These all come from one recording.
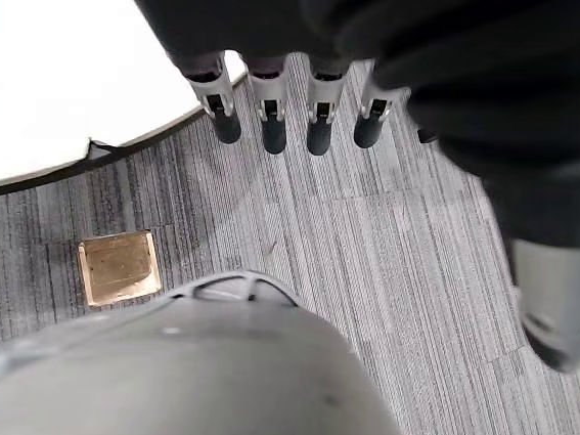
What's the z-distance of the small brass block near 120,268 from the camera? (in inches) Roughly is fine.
Roughly 19 inches.
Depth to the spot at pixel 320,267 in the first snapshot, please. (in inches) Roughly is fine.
24 inches, roughly.
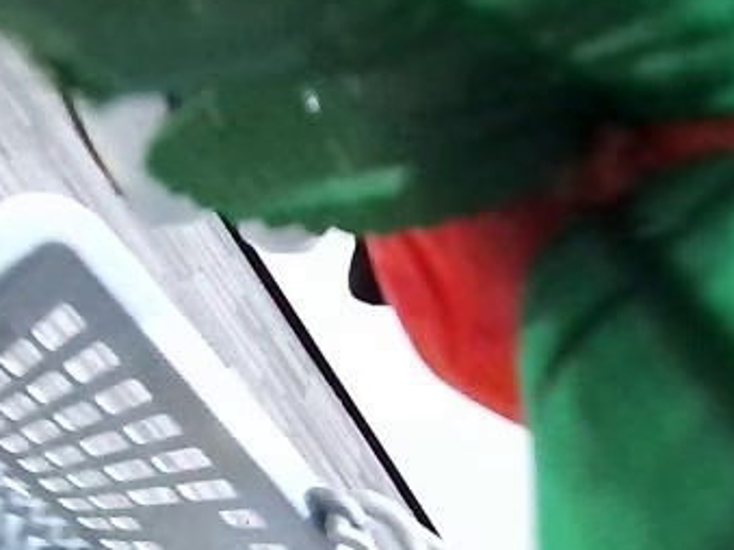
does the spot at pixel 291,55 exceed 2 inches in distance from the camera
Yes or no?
yes
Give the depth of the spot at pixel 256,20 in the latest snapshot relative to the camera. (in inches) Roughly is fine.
Estimated at 3 inches.
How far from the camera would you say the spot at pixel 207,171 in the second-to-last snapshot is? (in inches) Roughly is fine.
The depth is 22 inches.
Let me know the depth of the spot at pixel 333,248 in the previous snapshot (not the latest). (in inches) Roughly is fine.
25 inches or so.
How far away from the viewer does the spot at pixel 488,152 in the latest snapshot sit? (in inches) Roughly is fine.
Approximately 3 inches.
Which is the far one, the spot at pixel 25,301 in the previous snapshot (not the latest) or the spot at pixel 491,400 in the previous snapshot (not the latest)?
The spot at pixel 491,400 in the previous snapshot (not the latest), it's more distant.
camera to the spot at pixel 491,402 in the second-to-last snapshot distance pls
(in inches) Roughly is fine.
Approximately 26 inches.
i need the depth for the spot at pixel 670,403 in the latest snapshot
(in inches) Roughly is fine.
It's roughly 3 inches from the lens.
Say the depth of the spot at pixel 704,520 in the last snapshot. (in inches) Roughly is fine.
Somewhere near 2 inches.
